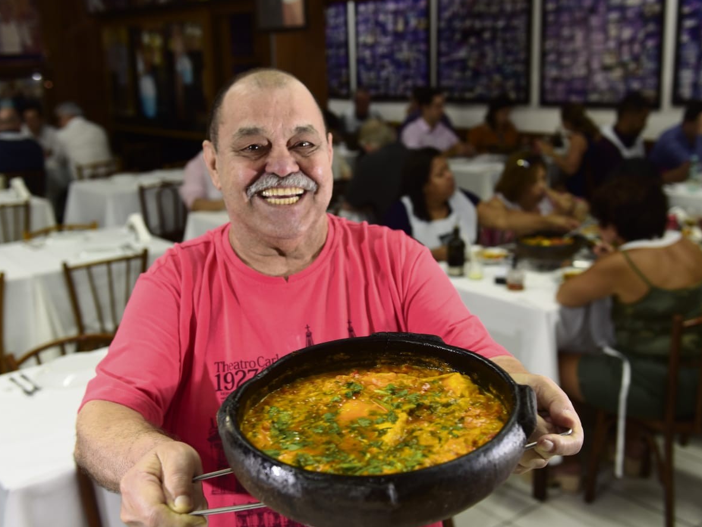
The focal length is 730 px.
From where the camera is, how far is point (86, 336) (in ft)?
9.18

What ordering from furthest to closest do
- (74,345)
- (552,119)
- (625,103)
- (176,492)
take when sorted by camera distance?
(552,119) → (625,103) → (74,345) → (176,492)

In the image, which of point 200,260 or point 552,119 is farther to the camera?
point 552,119

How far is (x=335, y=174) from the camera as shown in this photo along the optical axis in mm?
6621

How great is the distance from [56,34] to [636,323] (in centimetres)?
1005

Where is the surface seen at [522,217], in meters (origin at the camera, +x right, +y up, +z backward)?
(1.00, 0.27, -4.23)

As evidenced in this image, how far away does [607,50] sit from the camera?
22.6 feet

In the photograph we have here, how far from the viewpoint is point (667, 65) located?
6.49 metres

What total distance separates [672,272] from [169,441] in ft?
7.95

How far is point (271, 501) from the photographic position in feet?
2.70

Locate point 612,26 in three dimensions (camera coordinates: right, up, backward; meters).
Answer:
(2.46, 2.23, -6.79)

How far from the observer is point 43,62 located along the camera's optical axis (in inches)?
414

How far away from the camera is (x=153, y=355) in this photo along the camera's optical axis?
4.21 feet

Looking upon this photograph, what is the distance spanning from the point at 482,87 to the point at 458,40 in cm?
63

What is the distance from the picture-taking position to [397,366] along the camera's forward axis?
1.19m

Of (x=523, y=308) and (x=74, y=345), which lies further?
(x=74, y=345)

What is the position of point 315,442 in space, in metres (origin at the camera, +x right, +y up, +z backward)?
(-0.05, -0.24, -0.96)

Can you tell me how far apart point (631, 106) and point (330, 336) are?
5451mm

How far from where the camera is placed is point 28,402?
232 centimetres

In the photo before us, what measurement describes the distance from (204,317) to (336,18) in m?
9.14

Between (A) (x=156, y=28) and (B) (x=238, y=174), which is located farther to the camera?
(A) (x=156, y=28)

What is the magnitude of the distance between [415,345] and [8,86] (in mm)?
10700

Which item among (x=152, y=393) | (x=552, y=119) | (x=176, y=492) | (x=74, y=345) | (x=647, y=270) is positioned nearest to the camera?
(x=176, y=492)
